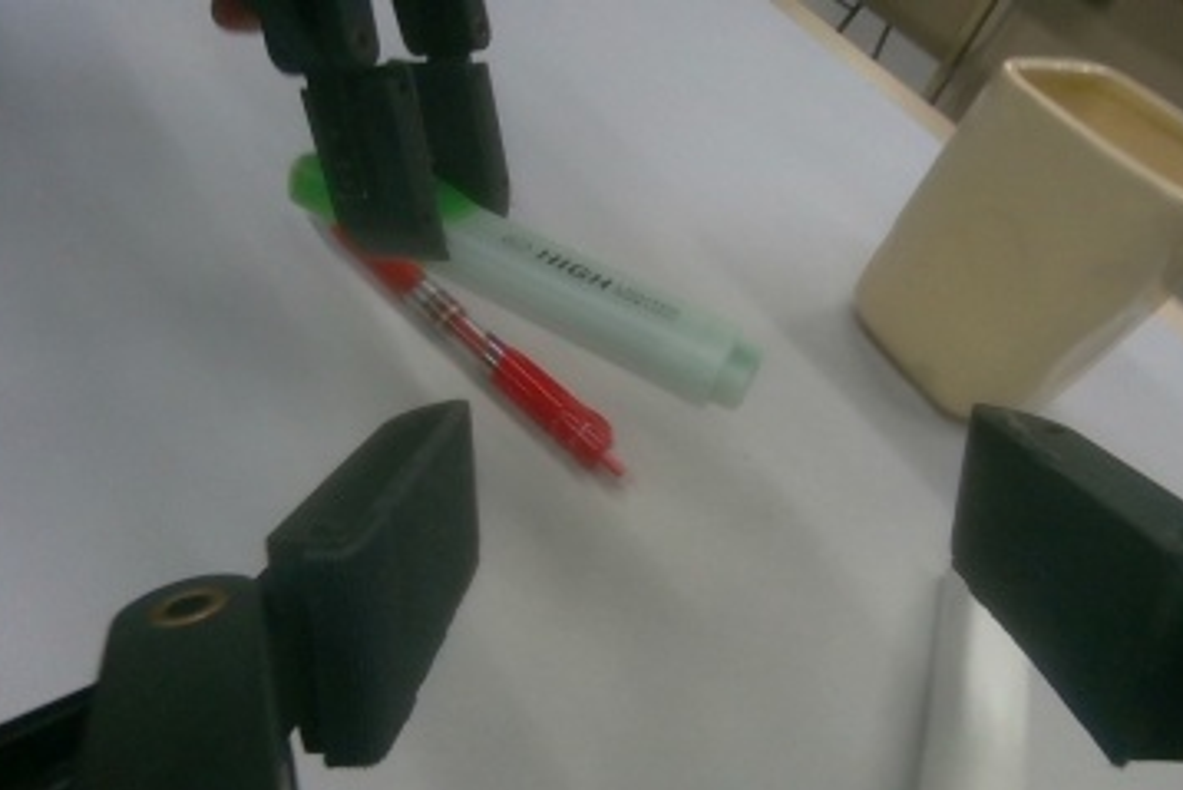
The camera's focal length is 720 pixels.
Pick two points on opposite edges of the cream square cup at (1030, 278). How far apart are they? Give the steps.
Actual size ~ 13.7 cm
Opposite edges: (939, 404), (1163, 96)
Apparent size = sqrt((1163 - 939)**2 + (404 - 96)**2) = 381 px
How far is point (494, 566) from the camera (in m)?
0.188
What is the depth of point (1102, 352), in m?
0.271
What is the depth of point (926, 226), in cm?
26.1
